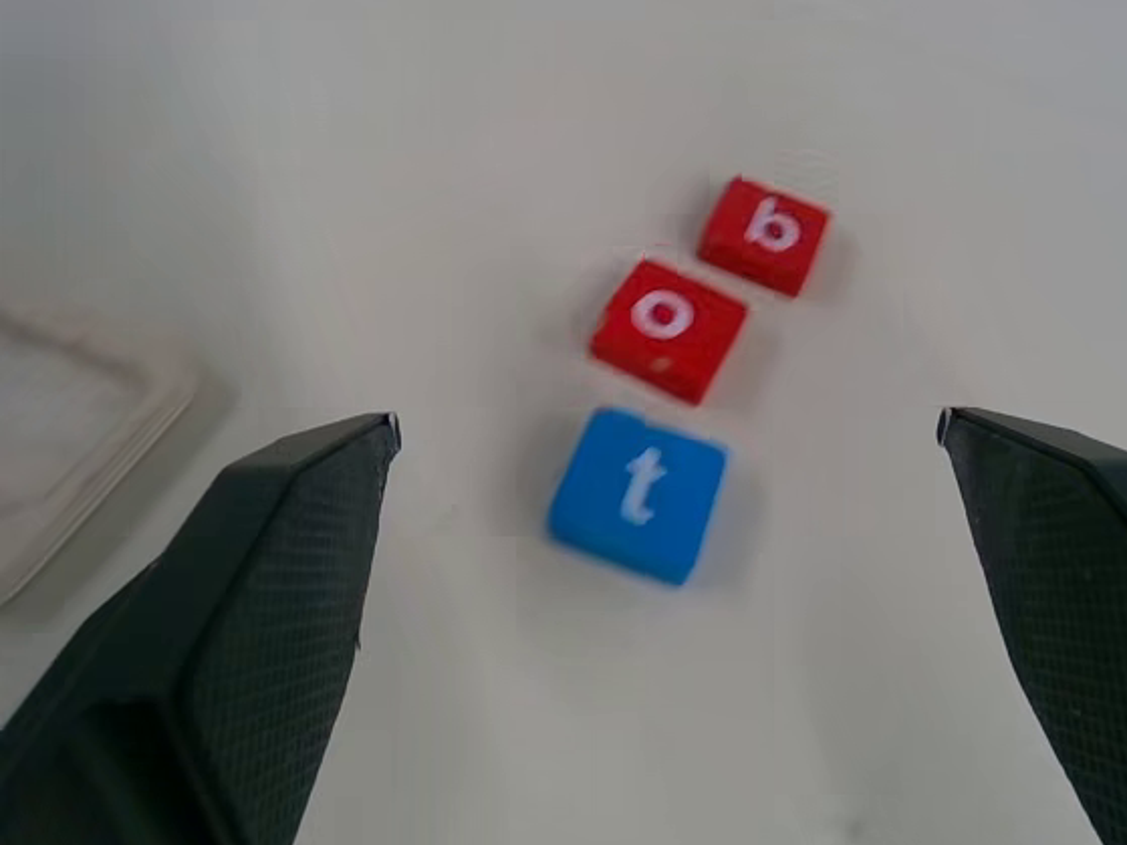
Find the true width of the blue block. About 31 millimeters
